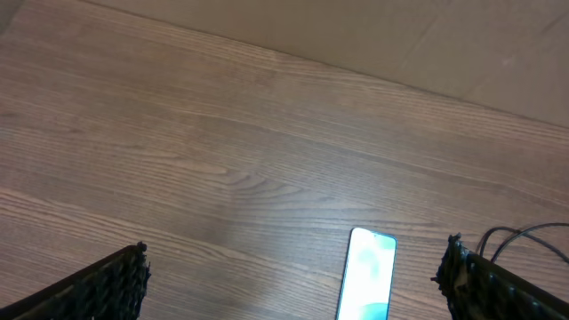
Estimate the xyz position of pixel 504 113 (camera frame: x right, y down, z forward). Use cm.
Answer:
(43.6, -9.4, 56.9)

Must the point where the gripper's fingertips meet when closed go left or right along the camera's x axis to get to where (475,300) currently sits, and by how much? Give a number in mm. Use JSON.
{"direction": "right", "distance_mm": 54}

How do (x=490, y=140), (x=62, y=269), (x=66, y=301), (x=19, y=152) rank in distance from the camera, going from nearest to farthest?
(x=66, y=301) < (x=62, y=269) < (x=19, y=152) < (x=490, y=140)

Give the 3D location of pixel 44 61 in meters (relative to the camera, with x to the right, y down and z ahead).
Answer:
(-0.437, -0.180, 0.519)

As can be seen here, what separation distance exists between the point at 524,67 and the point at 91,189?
0.726 metres

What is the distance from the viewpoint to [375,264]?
1.499 feet

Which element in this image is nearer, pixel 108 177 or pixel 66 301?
pixel 66 301

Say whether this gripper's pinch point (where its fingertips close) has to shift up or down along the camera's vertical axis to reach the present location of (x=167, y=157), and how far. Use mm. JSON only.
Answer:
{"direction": "up", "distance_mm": 38}

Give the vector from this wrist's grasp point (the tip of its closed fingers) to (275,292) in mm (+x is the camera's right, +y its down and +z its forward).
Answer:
(-15, 167, 344)

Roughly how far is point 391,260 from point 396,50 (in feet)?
1.160

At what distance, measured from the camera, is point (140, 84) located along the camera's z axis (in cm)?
52.3

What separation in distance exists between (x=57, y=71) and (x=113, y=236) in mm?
323

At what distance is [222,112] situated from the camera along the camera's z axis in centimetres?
52.1

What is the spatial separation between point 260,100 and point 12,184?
42.1 cm

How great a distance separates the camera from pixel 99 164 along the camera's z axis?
0.472 metres

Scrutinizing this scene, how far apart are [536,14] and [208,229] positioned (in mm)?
554

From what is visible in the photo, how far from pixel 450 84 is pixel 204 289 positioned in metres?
0.559

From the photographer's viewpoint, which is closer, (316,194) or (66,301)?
(66,301)

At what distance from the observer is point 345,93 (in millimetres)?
554

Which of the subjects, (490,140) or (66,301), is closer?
(66,301)

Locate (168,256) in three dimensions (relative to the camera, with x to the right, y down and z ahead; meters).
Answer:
(-0.179, 0.147, 0.441)

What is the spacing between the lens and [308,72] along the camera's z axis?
1.841 ft

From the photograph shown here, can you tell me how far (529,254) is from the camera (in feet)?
1.602

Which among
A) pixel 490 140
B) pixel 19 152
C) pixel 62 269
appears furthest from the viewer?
pixel 490 140

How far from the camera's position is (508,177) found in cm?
52.9

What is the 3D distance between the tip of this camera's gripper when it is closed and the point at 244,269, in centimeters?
37.9

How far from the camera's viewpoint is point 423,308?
0.450 metres
